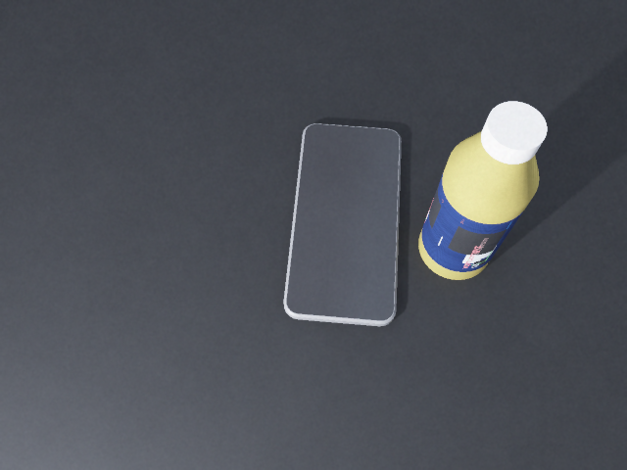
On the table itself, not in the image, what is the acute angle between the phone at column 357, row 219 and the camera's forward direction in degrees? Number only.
4
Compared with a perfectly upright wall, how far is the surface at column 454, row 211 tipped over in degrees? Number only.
0
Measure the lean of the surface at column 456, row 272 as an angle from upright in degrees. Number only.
0
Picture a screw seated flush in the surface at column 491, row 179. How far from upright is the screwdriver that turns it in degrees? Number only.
66
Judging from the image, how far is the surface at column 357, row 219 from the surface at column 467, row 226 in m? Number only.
0.10
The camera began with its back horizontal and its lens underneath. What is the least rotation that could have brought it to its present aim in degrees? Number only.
25
